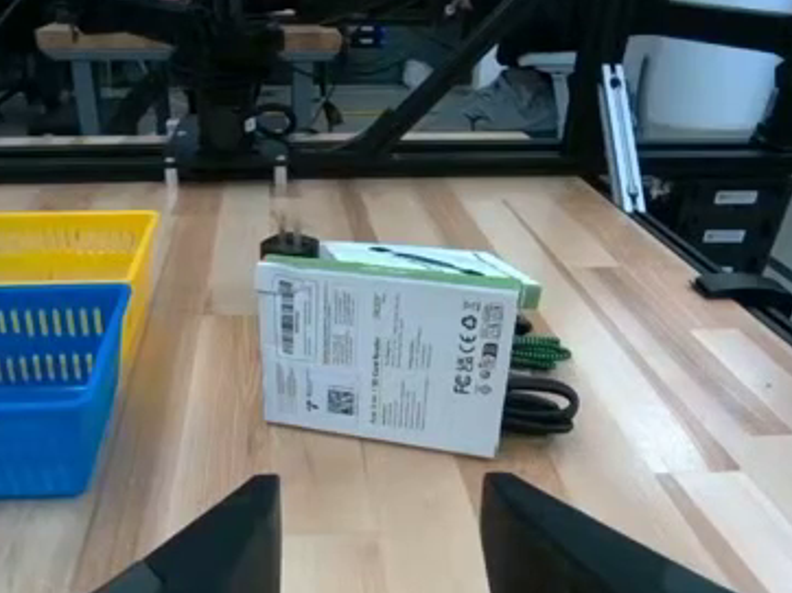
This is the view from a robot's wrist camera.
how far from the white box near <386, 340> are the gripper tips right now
~0.219 metres.
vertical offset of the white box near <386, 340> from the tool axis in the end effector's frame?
0.037 metres down.
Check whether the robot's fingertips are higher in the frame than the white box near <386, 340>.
No.
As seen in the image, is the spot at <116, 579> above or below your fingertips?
Below.
